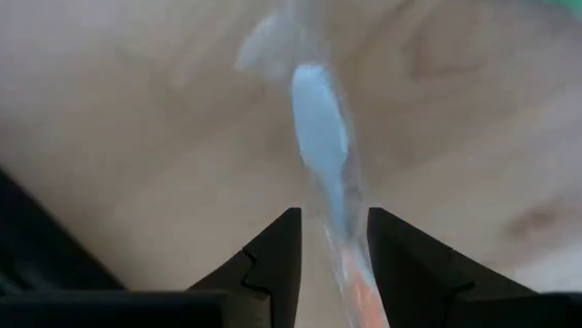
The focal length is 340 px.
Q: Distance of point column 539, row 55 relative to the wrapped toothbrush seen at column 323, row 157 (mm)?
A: 68 mm
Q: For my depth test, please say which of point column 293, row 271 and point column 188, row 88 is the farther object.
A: point column 188, row 88
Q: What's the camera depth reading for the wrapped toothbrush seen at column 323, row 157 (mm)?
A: 112 mm
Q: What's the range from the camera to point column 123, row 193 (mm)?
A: 131 mm
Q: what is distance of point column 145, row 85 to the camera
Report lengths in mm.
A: 111 mm
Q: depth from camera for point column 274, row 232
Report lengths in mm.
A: 86 mm
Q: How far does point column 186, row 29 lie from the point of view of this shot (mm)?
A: 101 mm
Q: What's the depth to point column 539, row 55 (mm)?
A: 90 mm
